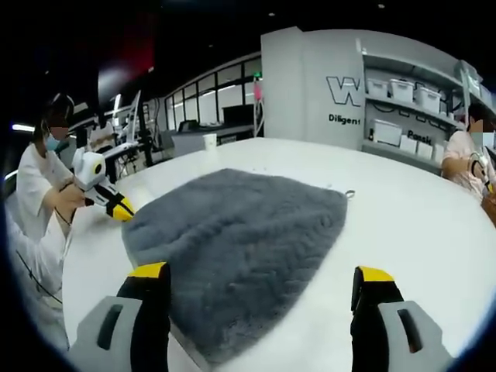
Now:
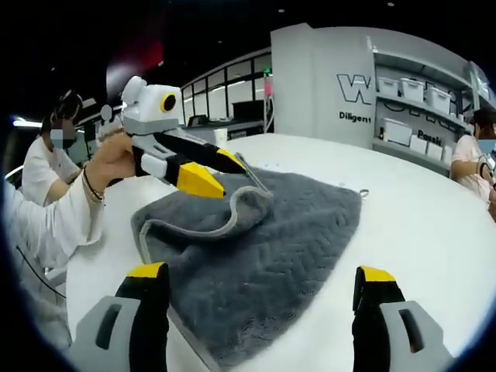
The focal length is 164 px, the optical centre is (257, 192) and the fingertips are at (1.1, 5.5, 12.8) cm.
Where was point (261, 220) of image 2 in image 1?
[247, 223]
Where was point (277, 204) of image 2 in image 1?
[263, 207]
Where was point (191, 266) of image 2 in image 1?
[178, 267]
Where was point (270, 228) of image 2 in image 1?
[255, 230]
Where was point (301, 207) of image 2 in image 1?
[286, 209]
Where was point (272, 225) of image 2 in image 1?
[257, 228]
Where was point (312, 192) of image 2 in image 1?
[298, 194]
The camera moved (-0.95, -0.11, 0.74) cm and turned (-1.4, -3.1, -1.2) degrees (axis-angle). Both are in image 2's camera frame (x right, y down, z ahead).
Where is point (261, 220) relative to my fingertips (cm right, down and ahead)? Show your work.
In image 1: (247, 223)
Lens distortion: small
Without the rotation = (247, 223) rotated by (1.4, 3.1, 1.2) degrees = (255, 219)
Parallax in x = 255 - 261 = -6 px, too small to triangulate
Depth: about 23.5 cm
Right of the camera = (x - centre x) * depth / focal length = (261 - 257) * 23.5 / 164 = 0.6 cm
Down from the camera = (y - centre y) * depth / focal length = (220 - 192) * 23.5 / 164 = 4.0 cm
Offset = (right, down, depth) - fingertips = (0.6, 4.0, 23.5) - (1.1, 5.5, 12.8) = (-0.5, -1.5, 10.7) cm
Would closing now pinch that exact spot? no
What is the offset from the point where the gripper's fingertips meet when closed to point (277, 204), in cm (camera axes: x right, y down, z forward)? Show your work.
In image 1: (263, 207)
Lens distortion: small
Without the rotation = (263, 207) rotated by (1.4, 3.1, 1.2) degrees = (272, 203)
Parallax in x = 272 - 277 = -5 px, too small to triangulate
Depth: about 27.3 cm
Right of the camera: about 3.5 cm
Down from the camera: about 2.1 cm
Offset = (right, down, depth) - fingertips = (3.5, 2.1, 27.3) - (1.1, 5.5, 12.8) = (2.4, -3.4, 14.5) cm
Would closing now pinch that exact spot? no
